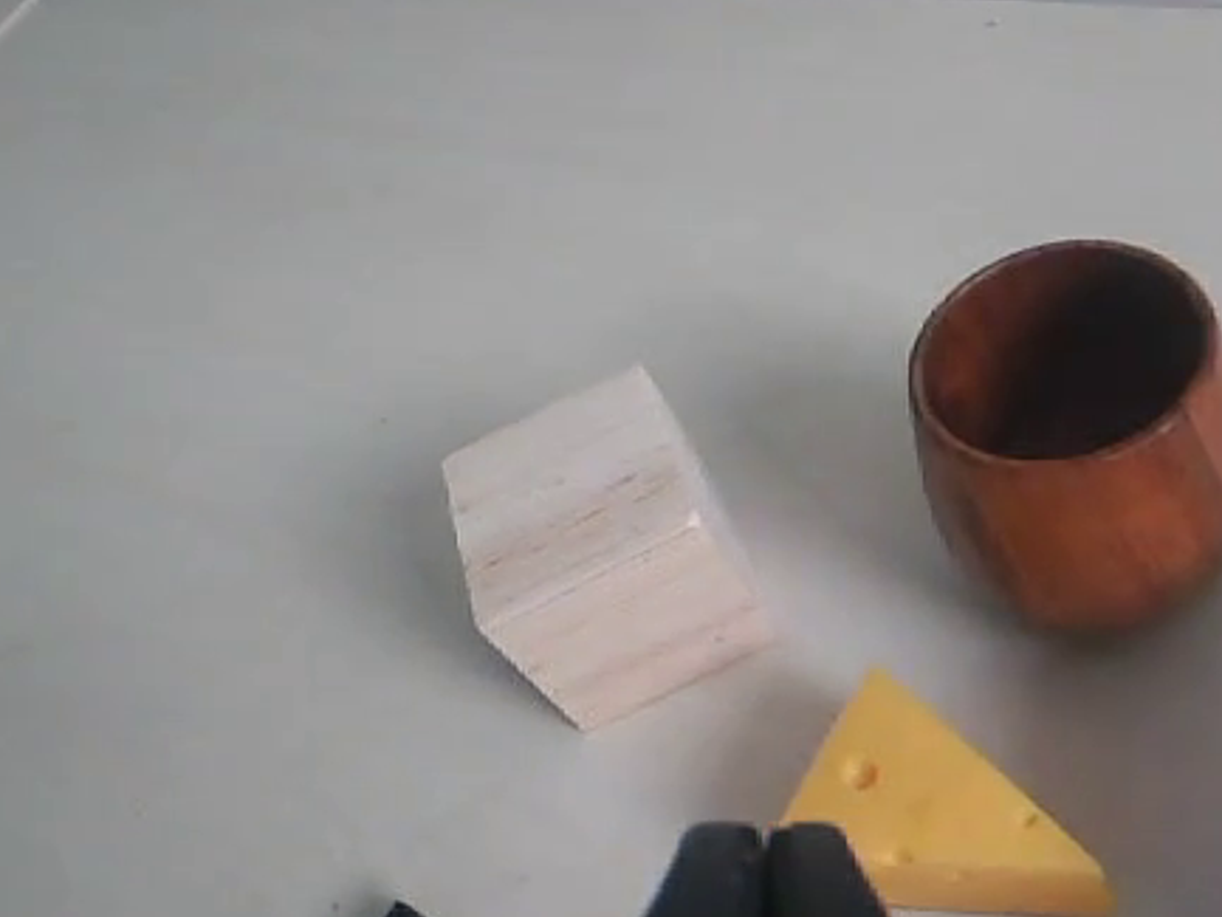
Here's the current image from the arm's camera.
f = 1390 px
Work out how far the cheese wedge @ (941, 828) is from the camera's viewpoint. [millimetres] 305 millimetres
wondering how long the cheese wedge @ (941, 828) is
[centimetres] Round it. 6 centimetres
